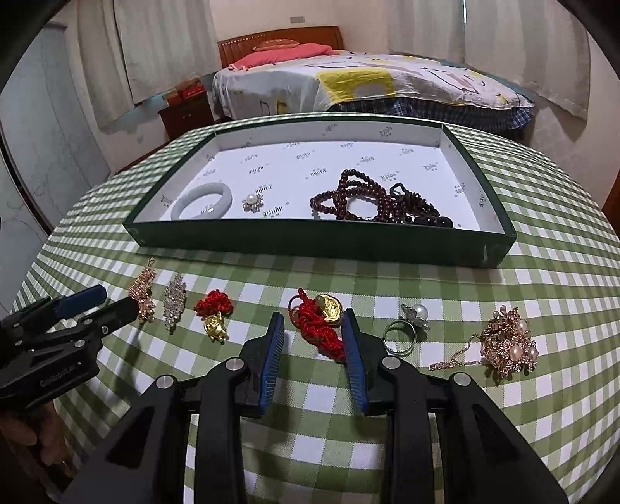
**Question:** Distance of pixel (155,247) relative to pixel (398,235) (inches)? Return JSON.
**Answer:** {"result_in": 8.6}

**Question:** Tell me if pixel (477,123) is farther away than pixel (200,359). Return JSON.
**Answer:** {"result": true}

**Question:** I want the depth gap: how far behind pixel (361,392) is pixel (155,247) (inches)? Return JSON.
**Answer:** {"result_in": 5.2}

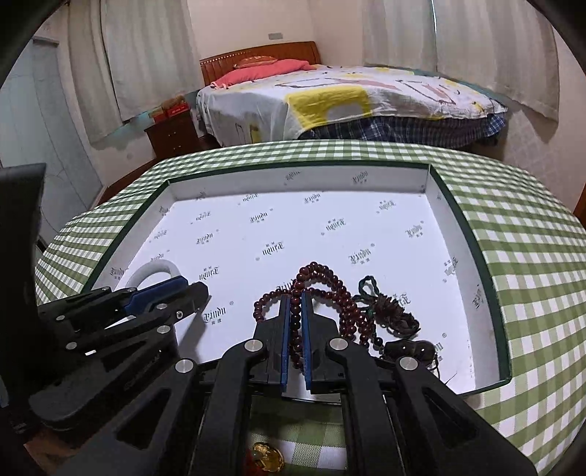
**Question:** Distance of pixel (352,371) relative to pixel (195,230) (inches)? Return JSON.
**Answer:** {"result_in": 8.6}

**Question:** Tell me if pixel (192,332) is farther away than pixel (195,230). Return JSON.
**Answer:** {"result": false}

